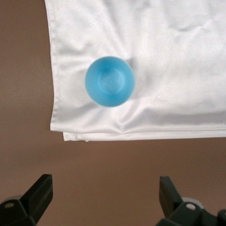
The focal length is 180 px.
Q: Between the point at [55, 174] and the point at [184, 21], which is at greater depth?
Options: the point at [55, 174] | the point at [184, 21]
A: the point at [55, 174]
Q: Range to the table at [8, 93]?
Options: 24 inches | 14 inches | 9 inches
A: 14 inches
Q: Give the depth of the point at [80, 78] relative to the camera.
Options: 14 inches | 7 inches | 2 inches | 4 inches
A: 14 inches
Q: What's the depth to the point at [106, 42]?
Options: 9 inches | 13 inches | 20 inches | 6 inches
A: 13 inches
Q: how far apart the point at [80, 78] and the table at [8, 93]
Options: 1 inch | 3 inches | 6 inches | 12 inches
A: 6 inches
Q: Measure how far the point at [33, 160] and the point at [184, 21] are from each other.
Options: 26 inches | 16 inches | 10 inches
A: 16 inches
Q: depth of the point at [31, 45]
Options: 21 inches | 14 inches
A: 14 inches
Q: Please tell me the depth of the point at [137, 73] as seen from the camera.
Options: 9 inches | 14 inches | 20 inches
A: 14 inches
